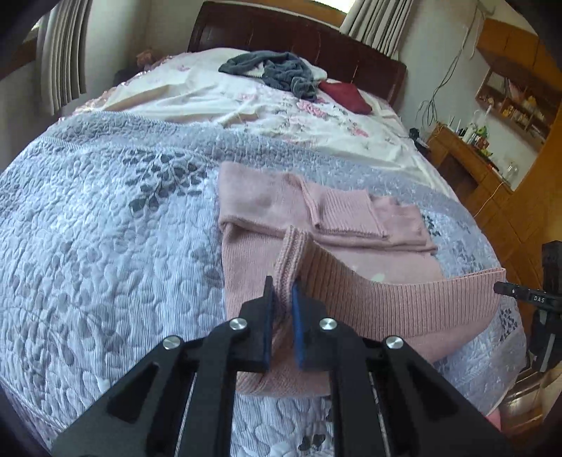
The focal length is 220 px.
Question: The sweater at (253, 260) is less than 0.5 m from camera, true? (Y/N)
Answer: Y

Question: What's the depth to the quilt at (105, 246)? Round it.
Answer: About 0.21 m.

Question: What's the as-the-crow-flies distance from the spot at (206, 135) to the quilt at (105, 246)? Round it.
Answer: Best guess: 0.35 m.

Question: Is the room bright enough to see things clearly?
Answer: Yes, soft light fills the room and the bed is easy to see.

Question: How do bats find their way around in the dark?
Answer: Many bats use echolocation, making high-pitched calls and listening for the echoes.

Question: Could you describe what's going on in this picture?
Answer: A pink knitted garment lies partly folded on a bed with a blue-grey quilted cover, and black robot grippers reach in from the bottom and the right. The gripper on the right is at the end of a stretched-out part of the garment. Behind it are floral bedding, more crumpled fabric, a dark headboard and wooden furniture.

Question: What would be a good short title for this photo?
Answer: Robot folding a pink knit on a bed

